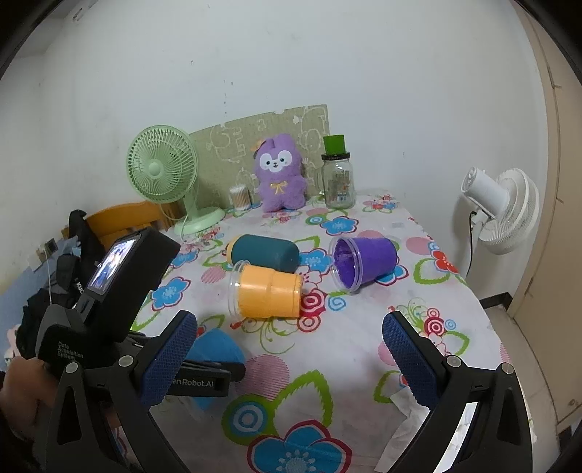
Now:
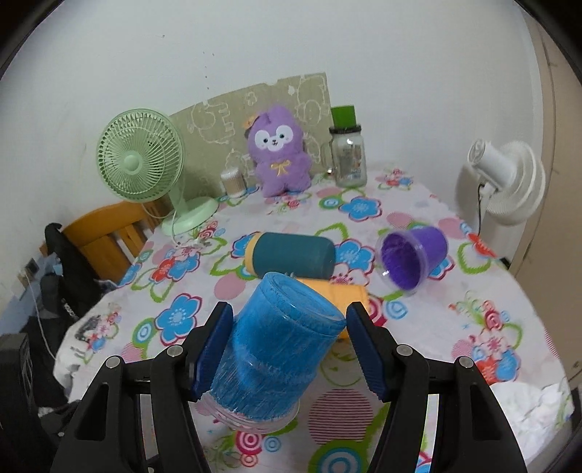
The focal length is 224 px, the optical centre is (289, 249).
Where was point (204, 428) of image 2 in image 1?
hidden
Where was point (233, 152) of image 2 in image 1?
[243, 171]
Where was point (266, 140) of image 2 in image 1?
[268, 162]
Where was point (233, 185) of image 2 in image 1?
[239, 199]
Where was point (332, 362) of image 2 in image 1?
[270, 334]
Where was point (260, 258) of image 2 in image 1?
[237, 252]
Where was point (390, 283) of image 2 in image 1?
[339, 283]
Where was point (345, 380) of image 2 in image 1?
[275, 349]
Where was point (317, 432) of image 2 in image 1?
[241, 385]
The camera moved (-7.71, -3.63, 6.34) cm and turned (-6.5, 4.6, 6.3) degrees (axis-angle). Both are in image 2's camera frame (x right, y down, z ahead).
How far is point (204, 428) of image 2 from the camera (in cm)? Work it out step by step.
Same point in image 1: hidden, so can't triangulate
Estimated depth: about 15.9 cm
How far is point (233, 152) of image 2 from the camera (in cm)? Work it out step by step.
Same point in image 1: (243, 171)
Lens distortion: too large to triangulate
Estimated depth: about 56.5 cm
